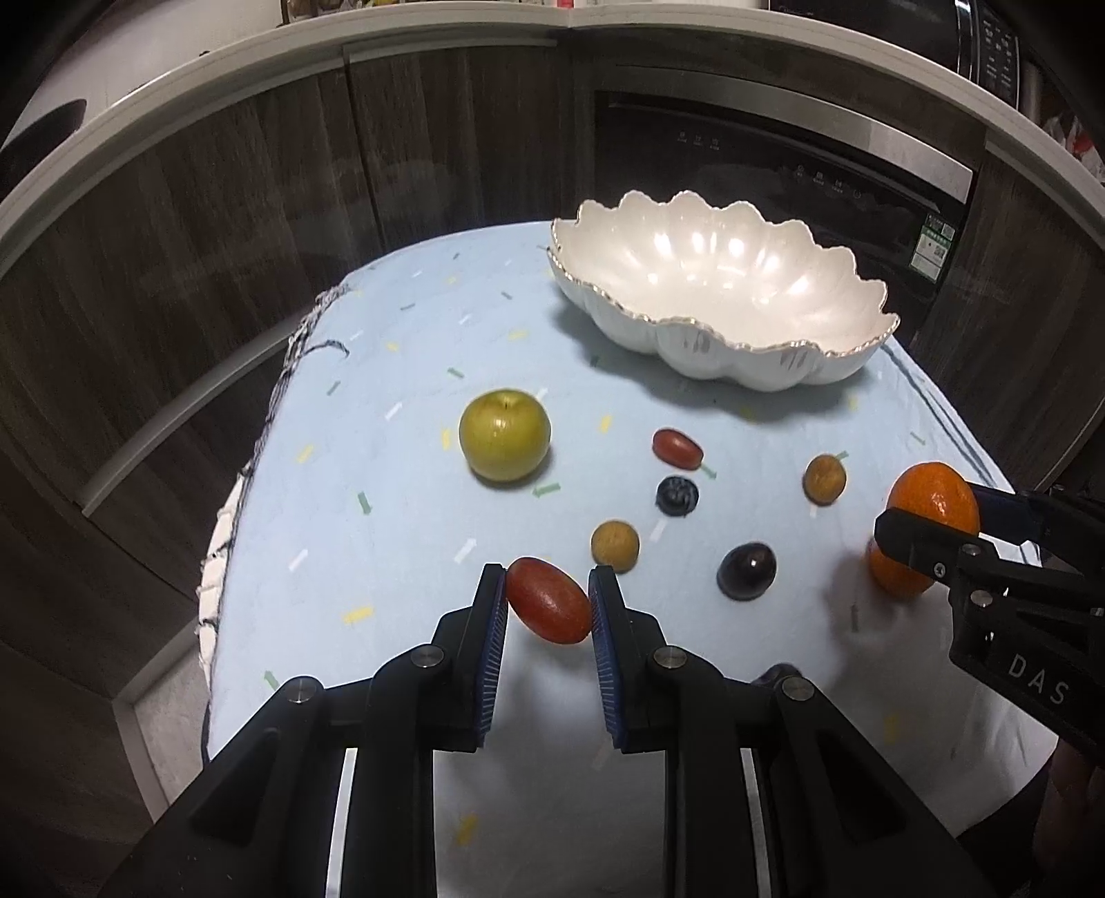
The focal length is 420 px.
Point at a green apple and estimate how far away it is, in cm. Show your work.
Pixel: (504, 425)
Edges: (485, 393), (526, 475)
Size in the image = √((526 − 485)² + (475 − 393)²) = 92 px
True size ≈ 4.7 cm
Depth = focal length × true size ÷ size in the image = 420 × 4.7 ÷ 92 = 21.5 cm
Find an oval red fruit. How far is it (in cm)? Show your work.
Pixel: (550, 603)
Edges: (525, 624), (571, 578)
Size in the image = √((571 − 525)² + (624 − 578)²) = 65 px
True size ≈ 1.8 cm
Depth = focal length × true size ÷ size in the image = 420 × 1.8 ÷ 65 = 11.6 cm
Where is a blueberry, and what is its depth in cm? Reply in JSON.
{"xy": [677, 494], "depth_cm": 20.5}
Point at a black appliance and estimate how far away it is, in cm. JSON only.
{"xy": [642, 141], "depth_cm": 51.2}
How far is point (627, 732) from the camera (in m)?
0.061
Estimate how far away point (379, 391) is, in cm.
27.9
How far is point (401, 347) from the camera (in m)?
0.310
